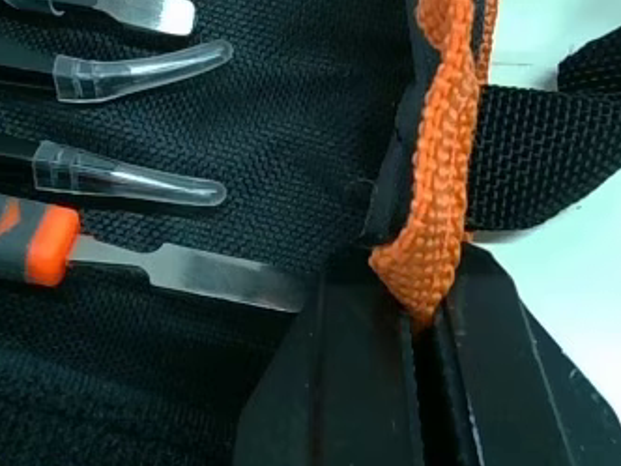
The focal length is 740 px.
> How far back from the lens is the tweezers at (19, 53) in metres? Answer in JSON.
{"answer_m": 0.105}
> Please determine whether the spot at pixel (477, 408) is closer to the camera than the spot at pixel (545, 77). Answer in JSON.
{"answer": true}
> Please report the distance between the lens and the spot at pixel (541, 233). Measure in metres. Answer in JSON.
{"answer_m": 0.112}
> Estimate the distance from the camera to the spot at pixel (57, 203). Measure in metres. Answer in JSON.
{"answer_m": 0.099}
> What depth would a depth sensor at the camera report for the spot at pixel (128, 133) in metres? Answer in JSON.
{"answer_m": 0.103}
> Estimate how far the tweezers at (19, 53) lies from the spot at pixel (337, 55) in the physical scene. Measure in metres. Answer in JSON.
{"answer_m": 0.046}
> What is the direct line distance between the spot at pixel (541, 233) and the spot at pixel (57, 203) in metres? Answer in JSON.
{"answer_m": 0.070}
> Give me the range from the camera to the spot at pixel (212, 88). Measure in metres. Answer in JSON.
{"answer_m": 0.106}
